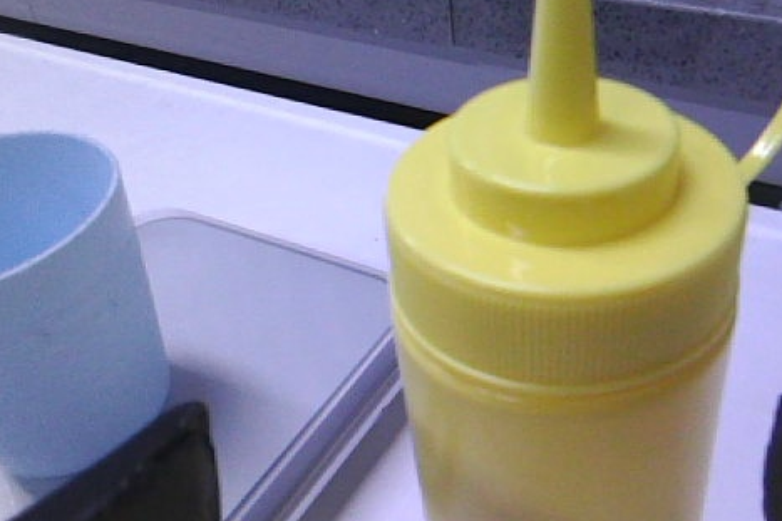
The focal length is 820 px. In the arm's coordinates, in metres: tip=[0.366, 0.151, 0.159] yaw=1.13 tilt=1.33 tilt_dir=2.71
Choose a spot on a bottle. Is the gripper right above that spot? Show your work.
Bottle: at (563, 357)
Spot straight below the gripper: below the image
Offset right in the image: about 0.008 m
Offset up in the image: about 0.017 m
Image right, in the arm's axes = (cos(yaw), sin(yaw)) = (cos(1.13), sin(1.13)) = (0.427, 0.904)
Image up, in the arm's axes = (-sin(yaw), cos(yaw)) = (-0.904, 0.427)
Move = offset right * image right + offset up * image up = 0.008 * (0.427, 0.904) + 0.017 * (-0.904, 0.427) = (-0.012, 0.014) m
Target = tip + move = (0.366, 0.151) + (-0.012, 0.014) = (0.354, 0.165) m
Length of the move = sqrt((-0.012)^2 + 0.014^2) = 0.018 m
Lined up (within 0.02 m)? 0.018 < 0.02, so yes
